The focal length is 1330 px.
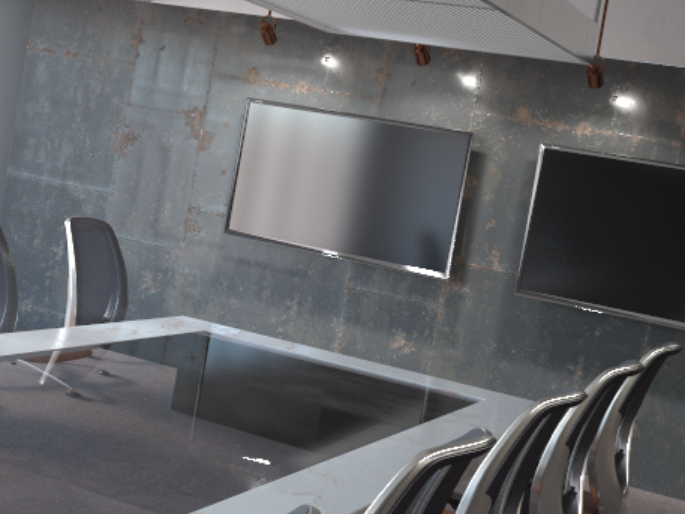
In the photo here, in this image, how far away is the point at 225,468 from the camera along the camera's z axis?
150 inches

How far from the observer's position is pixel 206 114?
933cm

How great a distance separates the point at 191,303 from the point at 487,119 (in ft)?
8.10

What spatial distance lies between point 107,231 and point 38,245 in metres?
3.51

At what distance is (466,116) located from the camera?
8.66m

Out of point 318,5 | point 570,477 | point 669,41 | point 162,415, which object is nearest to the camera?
point 162,415

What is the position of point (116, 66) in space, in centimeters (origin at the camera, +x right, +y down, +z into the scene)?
(-166, -140, 960)

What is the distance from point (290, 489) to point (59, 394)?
1.02 meters

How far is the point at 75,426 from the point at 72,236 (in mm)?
2393

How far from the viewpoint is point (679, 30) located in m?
8.18

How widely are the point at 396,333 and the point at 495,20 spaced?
3.77 m

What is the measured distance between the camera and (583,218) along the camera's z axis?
827 cm

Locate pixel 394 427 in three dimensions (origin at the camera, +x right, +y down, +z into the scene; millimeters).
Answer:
(182, 606, 4850)

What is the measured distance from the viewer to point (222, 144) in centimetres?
930

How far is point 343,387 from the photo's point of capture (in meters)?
5.48

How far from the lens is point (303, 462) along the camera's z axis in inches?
160

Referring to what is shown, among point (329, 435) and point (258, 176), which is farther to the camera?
point (258, 176)

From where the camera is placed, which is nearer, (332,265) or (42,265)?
(332,265)

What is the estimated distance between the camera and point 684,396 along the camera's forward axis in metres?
8.20

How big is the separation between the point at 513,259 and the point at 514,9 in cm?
370

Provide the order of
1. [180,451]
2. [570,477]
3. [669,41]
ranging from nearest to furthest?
[180,451]
[570,477]
[669,41]

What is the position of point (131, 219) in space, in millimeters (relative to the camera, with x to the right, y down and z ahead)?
(-1532, -268, 9562)

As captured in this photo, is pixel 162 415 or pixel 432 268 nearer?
pixel 162 415
